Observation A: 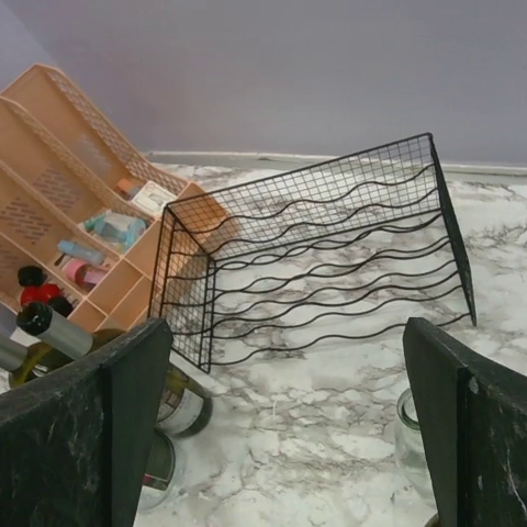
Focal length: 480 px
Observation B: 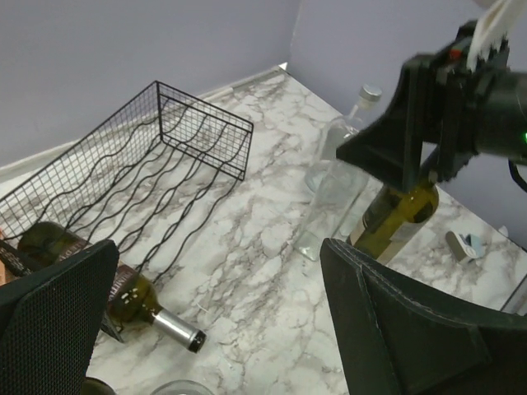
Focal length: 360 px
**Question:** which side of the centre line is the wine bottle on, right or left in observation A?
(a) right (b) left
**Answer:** (b)

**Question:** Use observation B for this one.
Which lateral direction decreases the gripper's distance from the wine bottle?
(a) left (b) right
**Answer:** (b)

